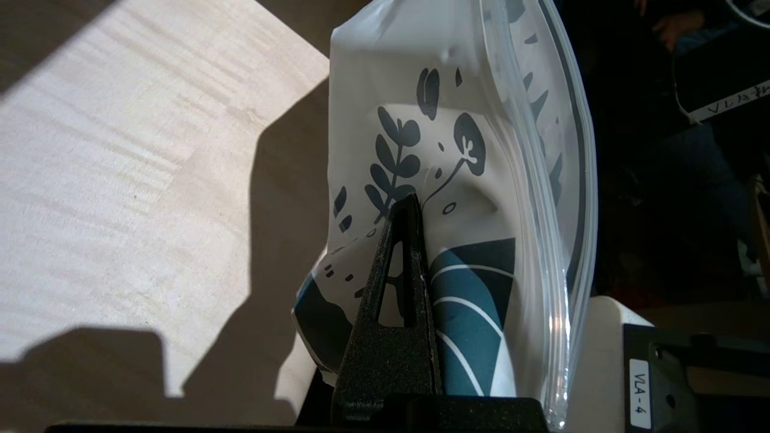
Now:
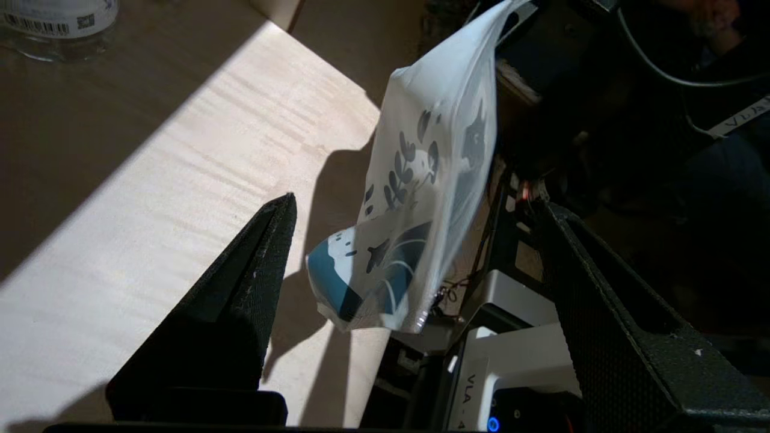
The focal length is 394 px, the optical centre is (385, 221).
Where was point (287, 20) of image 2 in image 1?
out of view
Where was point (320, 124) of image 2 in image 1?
[250, 82]
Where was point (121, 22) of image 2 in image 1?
out of view
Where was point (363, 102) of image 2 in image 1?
[305, 58]
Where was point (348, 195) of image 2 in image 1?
[283, 169]
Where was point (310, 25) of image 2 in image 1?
out of view
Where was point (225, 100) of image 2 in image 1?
[121, 46]
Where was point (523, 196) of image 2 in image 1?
hidden
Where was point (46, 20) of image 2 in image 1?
out of view
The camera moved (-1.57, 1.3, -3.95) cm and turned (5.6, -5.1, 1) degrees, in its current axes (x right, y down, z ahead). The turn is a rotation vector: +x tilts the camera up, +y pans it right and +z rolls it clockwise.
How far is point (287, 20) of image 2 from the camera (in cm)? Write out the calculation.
Same point in image 1: out of view, so can't triangulate
Depth by eye ≈ 33.1 cm
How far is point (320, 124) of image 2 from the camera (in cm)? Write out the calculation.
Same point in image 1: (250, 82)
Lens distortion: small
Corrected for the turn = (250, 82) rotated by (-5.6, 5.1, -1) degrees = (289, 129)
Disparity in x = 289 − 320 = -31 px
Pixels from centre = 289 − 385 = -96 px
Depth = (focal length × move right − pixels from centre × move ahead) ÷ disparity = (394 × (-1.57) − (-96) × (-3.95)) ÷ (-31) = (-618.58 − 379.2) ÷ (-31) = -997.78 ÷ (-31) = 32.2 cm
